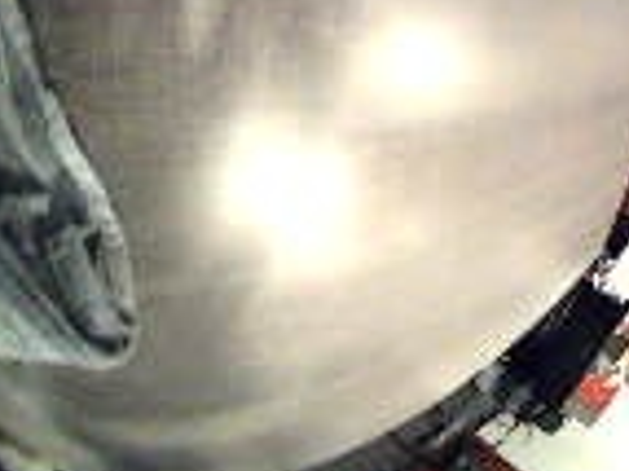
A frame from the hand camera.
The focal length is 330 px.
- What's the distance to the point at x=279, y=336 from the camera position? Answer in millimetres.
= 203
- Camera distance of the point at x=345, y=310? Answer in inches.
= 8.2
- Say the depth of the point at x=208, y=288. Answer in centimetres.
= 16.7
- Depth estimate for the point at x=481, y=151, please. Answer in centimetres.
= 17.2
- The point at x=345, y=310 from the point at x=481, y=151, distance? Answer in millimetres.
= 121
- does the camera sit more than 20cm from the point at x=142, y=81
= No.
